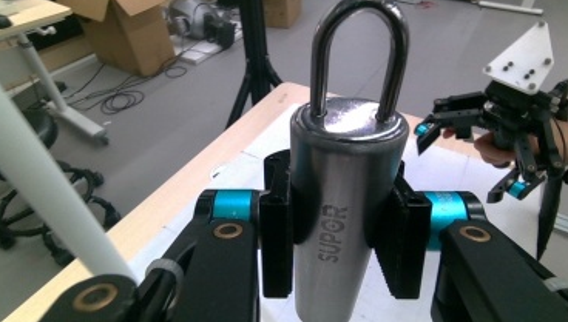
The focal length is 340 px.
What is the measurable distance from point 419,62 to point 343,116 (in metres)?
2.351

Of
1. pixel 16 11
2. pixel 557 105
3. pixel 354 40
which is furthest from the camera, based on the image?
pixel 354 40

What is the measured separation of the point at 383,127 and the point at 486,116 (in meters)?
0.348

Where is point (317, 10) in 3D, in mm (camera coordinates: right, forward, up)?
(293, 2922, 1326)

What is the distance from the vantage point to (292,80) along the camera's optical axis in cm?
206.7

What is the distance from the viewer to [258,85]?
1.616 meters

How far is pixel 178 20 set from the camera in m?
2.312

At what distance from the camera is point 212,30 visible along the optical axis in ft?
7.765

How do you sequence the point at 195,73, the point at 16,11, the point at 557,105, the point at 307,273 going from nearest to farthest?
the point at 307,273, the point at 557,105, the point at 16,11, the point at 195,73

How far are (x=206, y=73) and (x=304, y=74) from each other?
63.5cm

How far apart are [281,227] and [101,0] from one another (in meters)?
2.127

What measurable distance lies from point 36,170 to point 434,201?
0.170 meters

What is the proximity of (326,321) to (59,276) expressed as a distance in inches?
20.16

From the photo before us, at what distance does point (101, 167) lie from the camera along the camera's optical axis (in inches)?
61.73

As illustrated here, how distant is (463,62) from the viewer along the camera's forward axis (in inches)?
84.33

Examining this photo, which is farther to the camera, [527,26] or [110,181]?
[527,26]

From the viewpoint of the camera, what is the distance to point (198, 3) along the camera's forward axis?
7.815ft

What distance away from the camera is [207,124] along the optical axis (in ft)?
5.822

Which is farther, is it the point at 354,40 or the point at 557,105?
the point at 354,40

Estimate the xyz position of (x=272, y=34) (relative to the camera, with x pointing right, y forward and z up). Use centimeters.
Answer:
(-8.6, 258.2, 97.4)

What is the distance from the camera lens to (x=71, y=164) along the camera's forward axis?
1594 millimetres

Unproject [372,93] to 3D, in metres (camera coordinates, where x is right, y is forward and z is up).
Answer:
(0.517, 1.925, 0.394)

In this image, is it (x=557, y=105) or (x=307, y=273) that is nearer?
(x=307, y=273)
